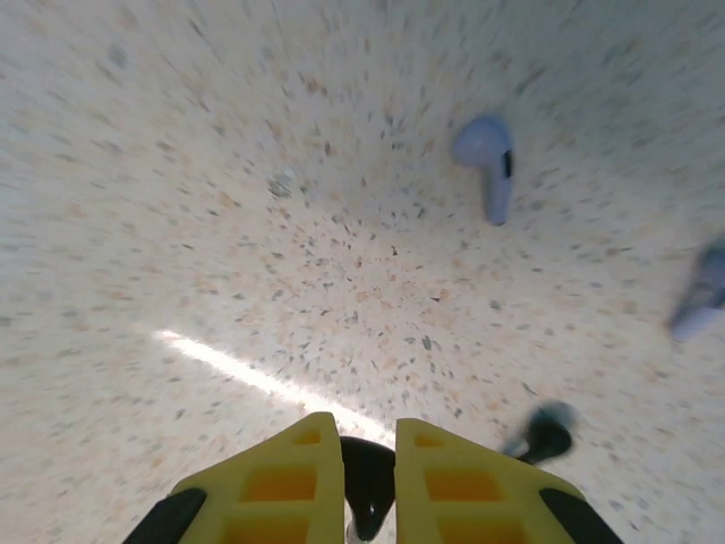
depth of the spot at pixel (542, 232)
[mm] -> About 143 mm from the camera.
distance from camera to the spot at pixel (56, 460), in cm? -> Around 17.5 cm.
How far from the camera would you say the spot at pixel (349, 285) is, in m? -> The camera is 0.151 m from the spot at pixel (349, 285).
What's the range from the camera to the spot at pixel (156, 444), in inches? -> Approximately 6.7 in.
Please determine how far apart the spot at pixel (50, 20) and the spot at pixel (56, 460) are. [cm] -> It's about 16.0 cm.
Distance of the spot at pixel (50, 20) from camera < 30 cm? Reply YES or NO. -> YES
